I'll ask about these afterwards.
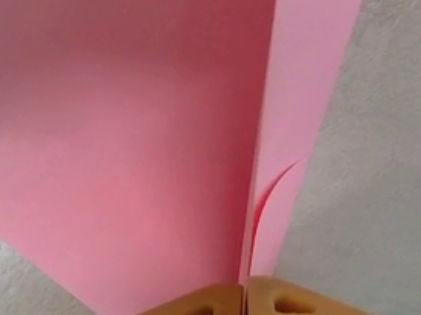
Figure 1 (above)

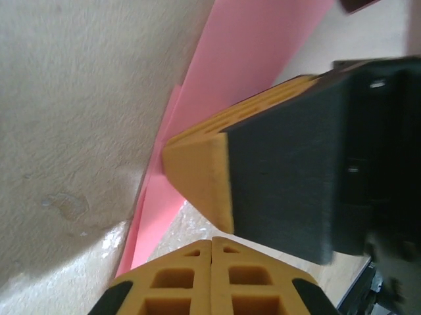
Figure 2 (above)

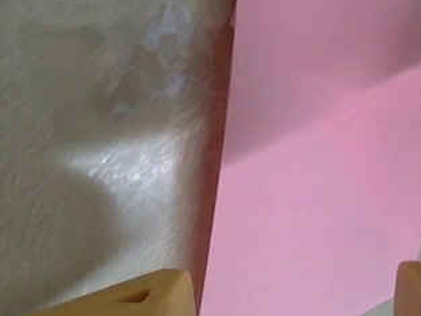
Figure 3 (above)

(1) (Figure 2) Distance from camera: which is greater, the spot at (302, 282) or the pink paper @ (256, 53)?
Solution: It would be the pink paper @ (256, 53).
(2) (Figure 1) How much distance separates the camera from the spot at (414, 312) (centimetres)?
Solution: Around 26.7 centimeters.
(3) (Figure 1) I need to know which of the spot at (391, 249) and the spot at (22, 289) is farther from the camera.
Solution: That's the spot at (391, 249).
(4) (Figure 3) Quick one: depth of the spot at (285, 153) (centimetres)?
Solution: Estimated at 12.1 centimeters.
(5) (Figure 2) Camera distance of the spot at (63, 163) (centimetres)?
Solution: Around 8.5 centimeters.
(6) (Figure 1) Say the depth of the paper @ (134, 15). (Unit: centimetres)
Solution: Approximately 11.5 centimeters.
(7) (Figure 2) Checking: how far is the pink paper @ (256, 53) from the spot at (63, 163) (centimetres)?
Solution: It comes to 10.5 centimeters.
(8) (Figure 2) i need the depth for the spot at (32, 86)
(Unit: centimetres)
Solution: The camera is 7.6 centimeters from the spot at (32, 86).
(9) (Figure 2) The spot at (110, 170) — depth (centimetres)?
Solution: The camera is 9.6 centimeters from the spot at (110, 170).
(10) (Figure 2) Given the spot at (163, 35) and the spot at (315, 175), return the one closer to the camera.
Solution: The spot at (315, 175) is closest.
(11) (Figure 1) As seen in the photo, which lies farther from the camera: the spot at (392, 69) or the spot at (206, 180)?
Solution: That's the spot at (392, 69).
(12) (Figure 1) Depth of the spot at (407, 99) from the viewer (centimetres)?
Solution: About 18.7 centimeters.
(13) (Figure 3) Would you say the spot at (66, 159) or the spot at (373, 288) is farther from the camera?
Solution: The spot at (373, 288), I'd say.
